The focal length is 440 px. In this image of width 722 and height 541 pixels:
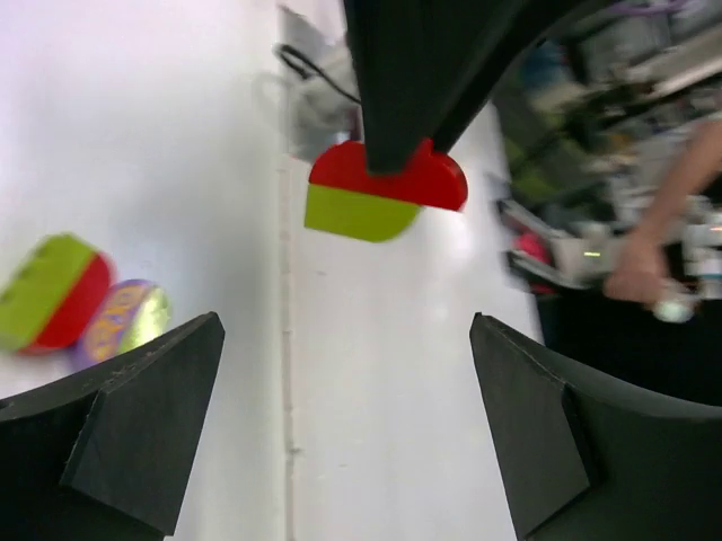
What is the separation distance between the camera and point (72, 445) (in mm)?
75

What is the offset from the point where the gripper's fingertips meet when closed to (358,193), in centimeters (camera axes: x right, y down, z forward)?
(0.4, -4.9, 2.3)

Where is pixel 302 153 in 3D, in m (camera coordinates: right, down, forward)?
(-0.066, -0.125, 0.470)

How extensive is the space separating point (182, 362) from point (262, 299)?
0.861ft

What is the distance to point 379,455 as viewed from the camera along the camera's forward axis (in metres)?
0.43

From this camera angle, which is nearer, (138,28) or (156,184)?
(156,184)

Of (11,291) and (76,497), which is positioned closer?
(76,497)

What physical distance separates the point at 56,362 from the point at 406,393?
33.2 cm

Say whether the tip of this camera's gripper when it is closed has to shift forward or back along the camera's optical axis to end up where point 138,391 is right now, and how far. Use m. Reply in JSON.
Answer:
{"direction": "back", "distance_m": 0.053}

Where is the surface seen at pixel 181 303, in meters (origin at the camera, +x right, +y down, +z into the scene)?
(-0.135, 0.024, 0.322)

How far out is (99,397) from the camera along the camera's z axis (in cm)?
8.3

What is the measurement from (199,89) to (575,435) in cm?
40.9

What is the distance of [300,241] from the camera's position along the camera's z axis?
0.43 metres

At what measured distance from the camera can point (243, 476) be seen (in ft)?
1.05

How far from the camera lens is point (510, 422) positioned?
0.11 m

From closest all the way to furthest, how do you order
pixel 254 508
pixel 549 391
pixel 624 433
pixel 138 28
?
pixel 624 433
pixel 549 391
pixel 254 508
pixel 138 28

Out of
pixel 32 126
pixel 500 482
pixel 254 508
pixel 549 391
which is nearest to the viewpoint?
pixel 549 391

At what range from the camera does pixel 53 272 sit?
239 mm

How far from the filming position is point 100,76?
324 mm

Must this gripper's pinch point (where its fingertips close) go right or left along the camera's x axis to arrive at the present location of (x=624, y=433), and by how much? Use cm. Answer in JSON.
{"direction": "right", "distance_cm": 4.4}

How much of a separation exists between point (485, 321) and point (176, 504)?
10.0 cm

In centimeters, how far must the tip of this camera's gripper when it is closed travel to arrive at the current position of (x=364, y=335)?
31.5

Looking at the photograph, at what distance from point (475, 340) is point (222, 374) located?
24.0 centimetres

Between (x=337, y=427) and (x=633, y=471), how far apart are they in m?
0.36

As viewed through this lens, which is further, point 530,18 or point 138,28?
point 138,28

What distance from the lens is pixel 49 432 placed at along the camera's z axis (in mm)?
70

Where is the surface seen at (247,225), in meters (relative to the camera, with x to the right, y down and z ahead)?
(-0.104, -0.040, 0.390)
